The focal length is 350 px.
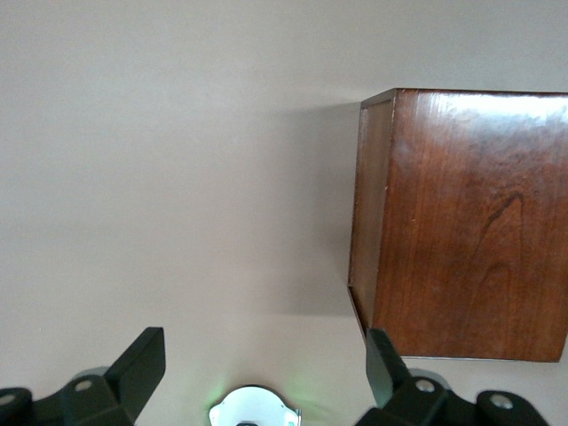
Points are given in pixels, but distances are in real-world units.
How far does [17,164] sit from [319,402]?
76.0 centimetres

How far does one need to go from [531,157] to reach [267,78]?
402 millimetres

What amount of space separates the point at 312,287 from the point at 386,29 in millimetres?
471

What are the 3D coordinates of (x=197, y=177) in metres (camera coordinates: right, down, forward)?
(-0.162, -0.072, 0.625)

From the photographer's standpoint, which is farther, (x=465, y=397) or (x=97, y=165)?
(x=465, y=397)

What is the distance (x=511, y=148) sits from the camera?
39.3 cm

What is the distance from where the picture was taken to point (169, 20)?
56.3cm

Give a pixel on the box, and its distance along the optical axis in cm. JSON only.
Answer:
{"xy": [467, 221], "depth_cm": 41.5}

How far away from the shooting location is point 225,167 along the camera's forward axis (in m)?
0.619

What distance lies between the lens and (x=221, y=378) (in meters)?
0.728

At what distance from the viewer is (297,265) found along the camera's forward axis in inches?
26.03

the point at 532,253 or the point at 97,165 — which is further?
the point at 97,165

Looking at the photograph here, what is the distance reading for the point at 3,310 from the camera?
70.0 centimetres

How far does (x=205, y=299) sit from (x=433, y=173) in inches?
19.18

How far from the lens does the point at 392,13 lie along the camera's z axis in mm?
552

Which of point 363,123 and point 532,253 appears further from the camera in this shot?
point 363,123

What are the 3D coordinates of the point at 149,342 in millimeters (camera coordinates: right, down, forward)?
(-54, 49, 134)

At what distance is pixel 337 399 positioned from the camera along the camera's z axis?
73.4cm
